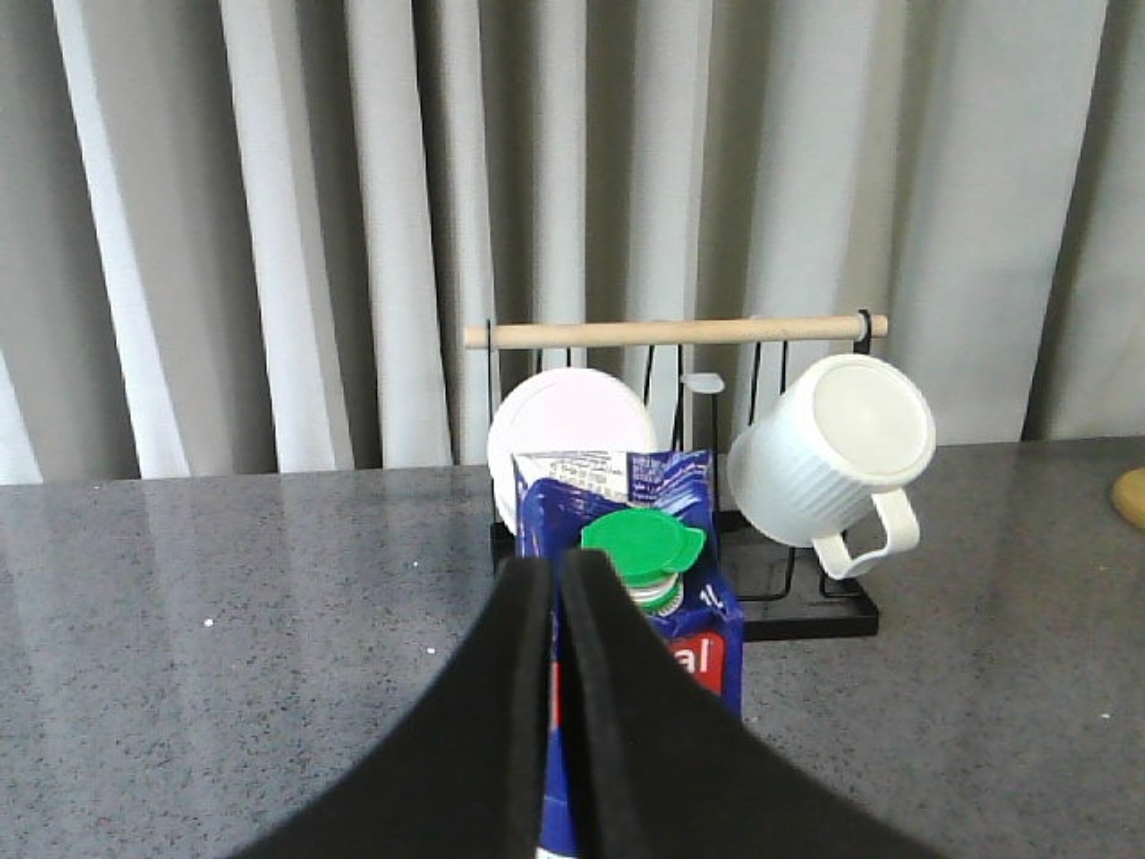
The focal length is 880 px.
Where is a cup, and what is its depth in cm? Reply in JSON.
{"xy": [845, 439], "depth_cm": 43.6}
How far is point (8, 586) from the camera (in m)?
0.563
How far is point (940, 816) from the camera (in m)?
0.397
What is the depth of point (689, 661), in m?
0.243
